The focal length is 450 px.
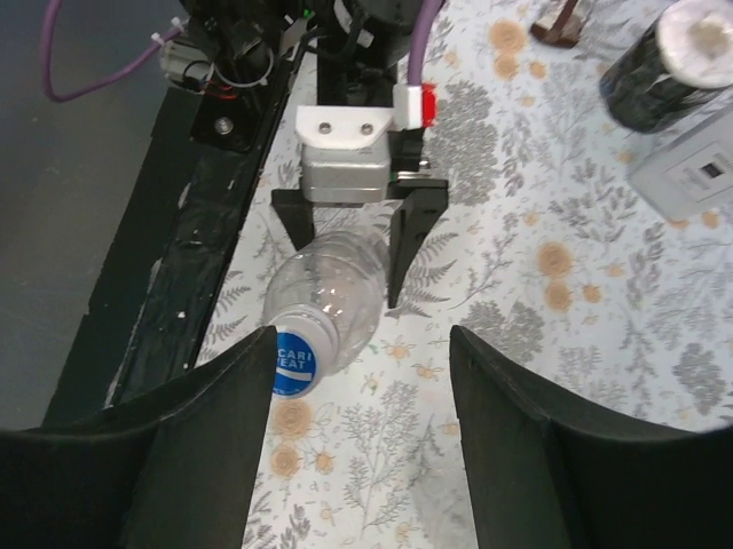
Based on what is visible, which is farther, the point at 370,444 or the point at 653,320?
the point at 653,320

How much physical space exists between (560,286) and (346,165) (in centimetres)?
36.3

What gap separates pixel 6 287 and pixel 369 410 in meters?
0.396

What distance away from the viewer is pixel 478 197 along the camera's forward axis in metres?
0.503

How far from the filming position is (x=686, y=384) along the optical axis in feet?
1.565

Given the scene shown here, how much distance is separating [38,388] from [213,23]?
388mm

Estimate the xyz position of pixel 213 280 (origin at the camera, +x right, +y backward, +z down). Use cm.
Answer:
(-16.2, -47.5, 0.1)

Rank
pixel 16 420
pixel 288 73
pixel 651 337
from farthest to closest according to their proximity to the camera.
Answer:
pixel 288 73, pixel 651 337, pixel 16 420

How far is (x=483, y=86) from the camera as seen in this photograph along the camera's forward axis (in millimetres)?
529

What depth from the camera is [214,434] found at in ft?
0.294

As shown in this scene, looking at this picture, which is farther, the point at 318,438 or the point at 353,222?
the point at 353,222

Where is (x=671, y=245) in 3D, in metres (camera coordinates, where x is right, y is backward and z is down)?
(0.346, -0.505, -0.039)

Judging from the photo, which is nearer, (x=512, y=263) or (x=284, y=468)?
(x=284, y=468)

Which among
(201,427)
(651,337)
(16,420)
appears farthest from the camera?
(651,337)

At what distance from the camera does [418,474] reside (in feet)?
1.466

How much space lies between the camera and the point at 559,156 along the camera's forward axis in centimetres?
51.8

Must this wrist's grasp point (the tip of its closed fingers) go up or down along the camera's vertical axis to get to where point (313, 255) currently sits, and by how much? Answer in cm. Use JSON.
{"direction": "up", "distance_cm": 3.1}

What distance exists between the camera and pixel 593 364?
1.561 ft

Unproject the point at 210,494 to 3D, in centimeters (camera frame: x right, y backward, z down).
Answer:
(-3.1, -8.7, 4.2)

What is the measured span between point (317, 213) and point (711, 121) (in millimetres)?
382

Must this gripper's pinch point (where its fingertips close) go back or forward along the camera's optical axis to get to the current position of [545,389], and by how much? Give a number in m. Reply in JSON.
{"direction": "back", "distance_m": 0.057}

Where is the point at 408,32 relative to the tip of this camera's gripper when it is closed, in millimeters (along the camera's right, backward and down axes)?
(23, -83, -148)

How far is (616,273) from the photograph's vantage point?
495 mm

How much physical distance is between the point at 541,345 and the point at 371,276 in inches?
12.28

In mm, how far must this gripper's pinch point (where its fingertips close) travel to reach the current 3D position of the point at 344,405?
325

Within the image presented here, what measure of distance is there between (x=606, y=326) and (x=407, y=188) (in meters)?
0.336

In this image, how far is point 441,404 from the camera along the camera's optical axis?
0.460m
